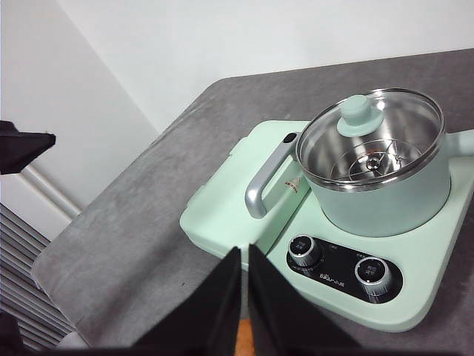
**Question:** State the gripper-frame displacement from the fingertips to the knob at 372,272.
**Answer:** For the tool tip to get to the knob at 372,272, move it 13.0 cm right, 14.0 cm down and 17.6 cm forward.

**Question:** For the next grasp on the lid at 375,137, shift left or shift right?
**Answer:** To bring the tool in line with the lid at 375,137, nudge it right.

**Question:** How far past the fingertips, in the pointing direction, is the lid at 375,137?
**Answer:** Along the tool axis, the lid at 375,137 sits beyond the tool tip by 23.9 cm.

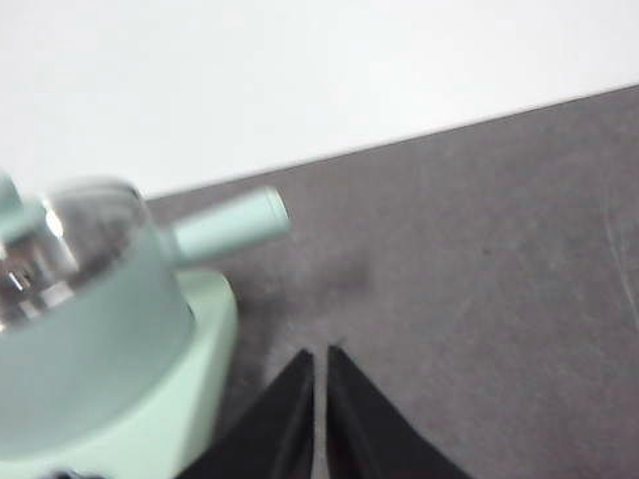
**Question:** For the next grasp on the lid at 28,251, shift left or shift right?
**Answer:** To bring the tool in line with the lid at 28,251, nudge it left.

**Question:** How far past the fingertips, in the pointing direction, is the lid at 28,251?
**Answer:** Along the tool axis, the lid at 28,251 sits beyond the tool tip by 20.0 cm.

